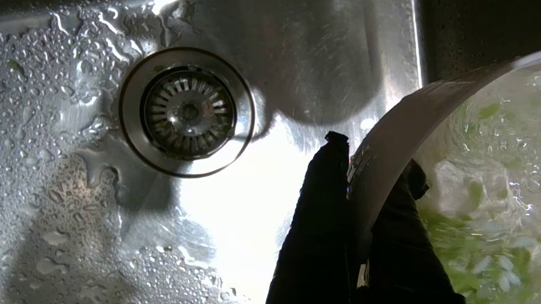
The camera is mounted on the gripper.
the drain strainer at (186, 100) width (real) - 11.5 cm
